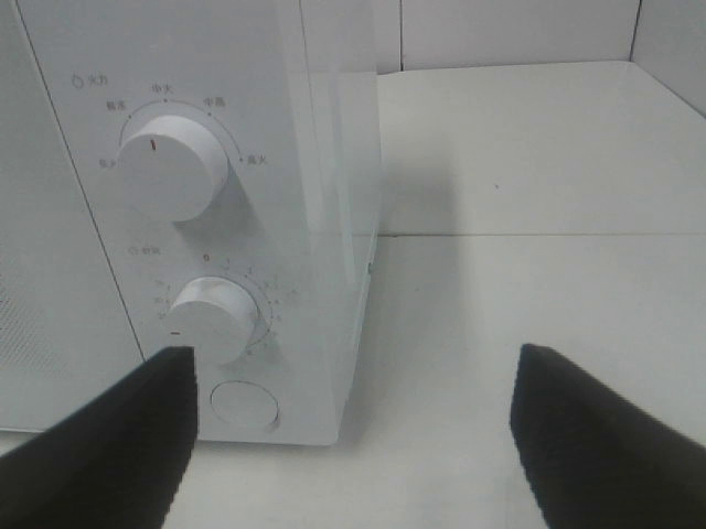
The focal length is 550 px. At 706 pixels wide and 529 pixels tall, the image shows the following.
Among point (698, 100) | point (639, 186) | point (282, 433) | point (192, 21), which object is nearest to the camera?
point (192, 21)

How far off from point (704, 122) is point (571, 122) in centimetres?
15.2

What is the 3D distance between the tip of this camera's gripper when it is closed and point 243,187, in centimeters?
11.7

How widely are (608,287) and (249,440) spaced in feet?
0.942

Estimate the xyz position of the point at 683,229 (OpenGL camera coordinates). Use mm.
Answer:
(283, 12, -477)

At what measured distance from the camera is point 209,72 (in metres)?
0.194

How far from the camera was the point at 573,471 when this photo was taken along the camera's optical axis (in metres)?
0.094

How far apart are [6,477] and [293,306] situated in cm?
17.4

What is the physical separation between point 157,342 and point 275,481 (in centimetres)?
9.8

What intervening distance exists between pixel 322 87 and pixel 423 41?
758 mm

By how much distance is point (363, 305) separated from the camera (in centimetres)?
38.1

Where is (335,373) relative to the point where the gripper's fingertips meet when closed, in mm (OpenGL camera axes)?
(-9, -35, -160)

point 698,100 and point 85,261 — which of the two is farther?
point 698,100

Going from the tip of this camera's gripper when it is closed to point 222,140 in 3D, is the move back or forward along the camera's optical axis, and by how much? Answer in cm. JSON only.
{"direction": "forward", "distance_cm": 8.6}

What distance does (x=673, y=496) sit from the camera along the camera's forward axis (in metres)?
0.067

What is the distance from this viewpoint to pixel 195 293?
231 mm

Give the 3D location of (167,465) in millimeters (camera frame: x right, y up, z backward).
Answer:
(-34, -41, -103)

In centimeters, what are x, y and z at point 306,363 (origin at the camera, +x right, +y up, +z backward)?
(-2.2, -5.6, -25.9)

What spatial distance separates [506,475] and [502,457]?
0.035 feet

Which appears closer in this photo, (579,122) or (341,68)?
(341,68)

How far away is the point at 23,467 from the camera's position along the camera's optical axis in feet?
0.237

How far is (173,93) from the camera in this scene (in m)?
0.200

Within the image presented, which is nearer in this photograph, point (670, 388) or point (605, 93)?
point (670, 388)

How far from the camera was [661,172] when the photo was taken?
570 millimetres

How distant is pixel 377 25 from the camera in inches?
36.87

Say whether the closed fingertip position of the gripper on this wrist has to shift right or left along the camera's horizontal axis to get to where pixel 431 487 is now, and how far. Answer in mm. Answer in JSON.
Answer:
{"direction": "right", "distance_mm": 40}

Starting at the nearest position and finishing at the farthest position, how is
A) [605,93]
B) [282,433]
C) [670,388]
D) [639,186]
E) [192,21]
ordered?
[192,21]
[282,433]
[670,388]
[639,186]
[605,93]
